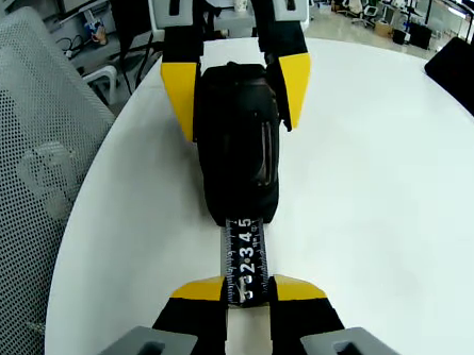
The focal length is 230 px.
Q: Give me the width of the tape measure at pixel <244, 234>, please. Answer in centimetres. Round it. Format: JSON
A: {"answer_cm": 2}
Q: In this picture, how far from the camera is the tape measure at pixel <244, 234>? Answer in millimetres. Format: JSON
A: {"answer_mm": 134}
